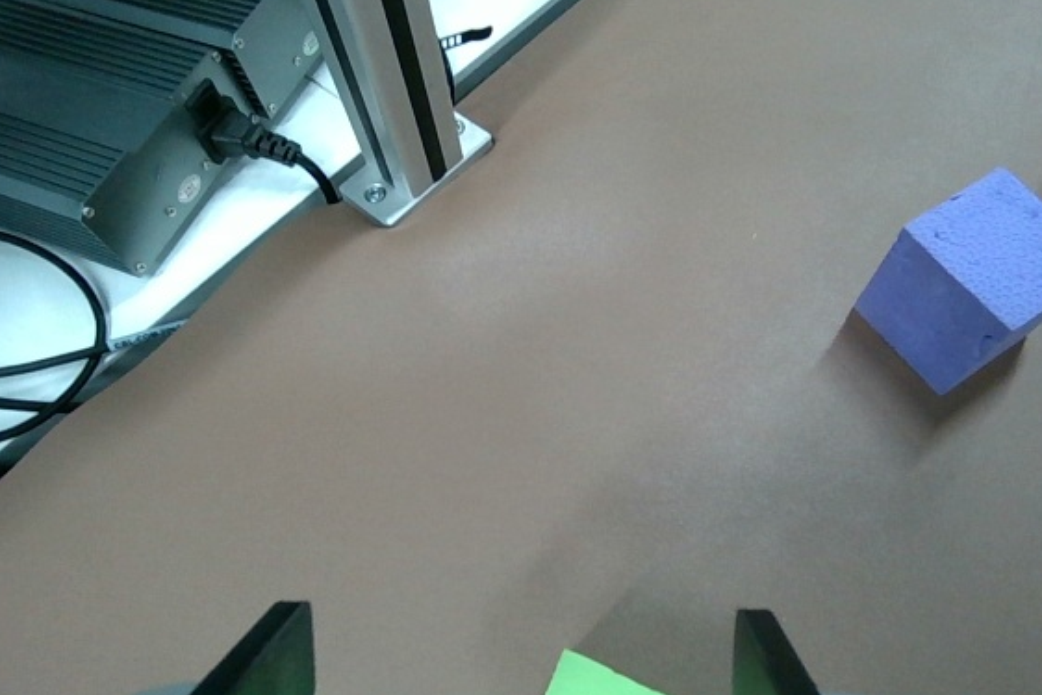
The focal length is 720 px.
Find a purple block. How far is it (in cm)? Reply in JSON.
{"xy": [991, 262], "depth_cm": 28.9}
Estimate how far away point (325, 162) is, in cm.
42.1
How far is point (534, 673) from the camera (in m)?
0.286
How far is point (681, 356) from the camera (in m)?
0.344
